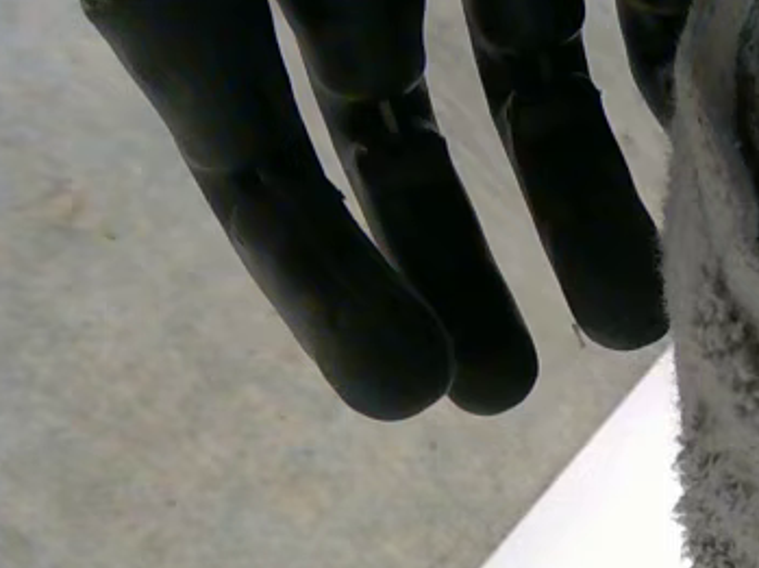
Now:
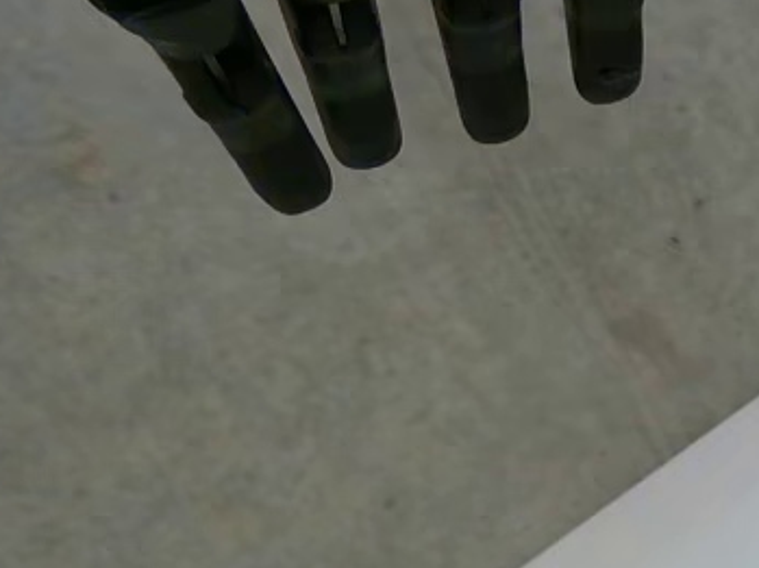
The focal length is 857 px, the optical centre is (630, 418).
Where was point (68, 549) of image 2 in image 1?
[175, 552]
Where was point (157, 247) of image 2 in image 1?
[164, 270]
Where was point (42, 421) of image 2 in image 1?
[117, 450]
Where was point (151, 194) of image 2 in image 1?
[143, 224]
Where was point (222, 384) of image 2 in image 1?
[259, 378]
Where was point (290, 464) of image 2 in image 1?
[338, 433]
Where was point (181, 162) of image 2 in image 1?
[160, 186]
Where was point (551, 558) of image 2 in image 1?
[587, 457]
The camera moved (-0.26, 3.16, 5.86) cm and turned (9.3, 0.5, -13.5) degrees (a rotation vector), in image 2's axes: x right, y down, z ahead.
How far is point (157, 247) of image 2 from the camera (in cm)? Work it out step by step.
Same point in image 1: (164, 270)
Lens distortion: small
Without the rotation = (164, 270) rotated by (-9.3, -0.5, 13.5) degrees = (196, 306)
Shift in y = 306 − 247 = 59 px
Pixels from centre = 306 − 418 = -112 px
Depth = (focal length × move down − pixels from centre × move ahead) ÷ shift = (857 × 3.16 − (-112) × 5.86) ÷ 59 = (2708.12 − (-656.32)) ÷ 59 = 3364.44 ÷ 59 = 57.0 cm
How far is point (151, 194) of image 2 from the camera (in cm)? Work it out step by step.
Same point in image 1: (143, 224)
Lens distortion: small
Without the rotation = (143, 224) rotated by (-9.3, -0.5, 13.5) degrees = (191, 259)
Shift in y = 259 − 194 = 65 px
Pixels from centre = 259 − 418 = -159 px
Depth = (focal length × move down − pixels from centre × move ahead) ÷ shift = (857 × 3.16 − (-159) × 5.86) ÷ 65 = (2708.12 − (-931.74)) ÷ 65 = 3639.86 ÷ 65 = 56.0 cm
